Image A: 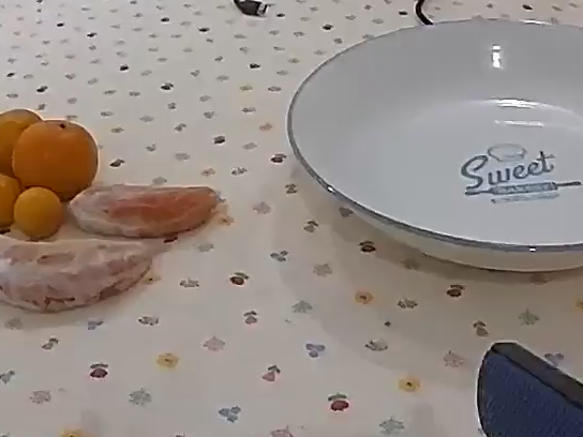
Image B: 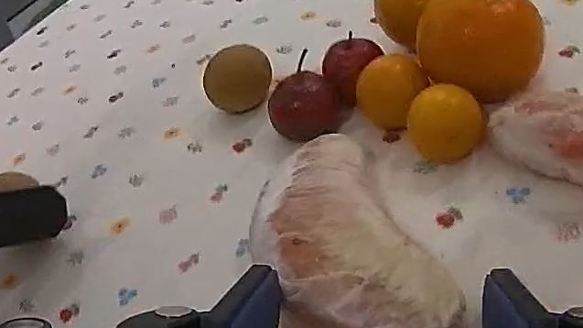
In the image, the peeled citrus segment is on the right.
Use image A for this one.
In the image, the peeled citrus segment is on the left.
